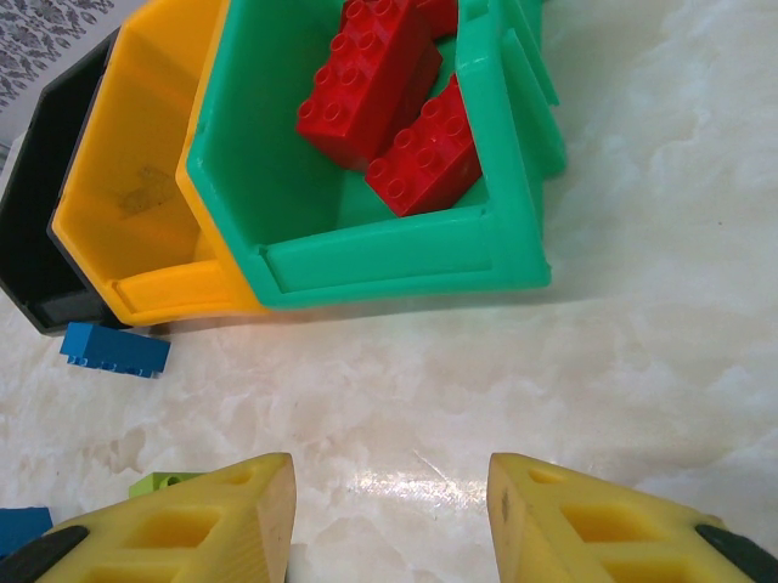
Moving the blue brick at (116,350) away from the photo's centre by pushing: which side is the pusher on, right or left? right
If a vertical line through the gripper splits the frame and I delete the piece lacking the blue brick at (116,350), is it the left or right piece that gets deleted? right
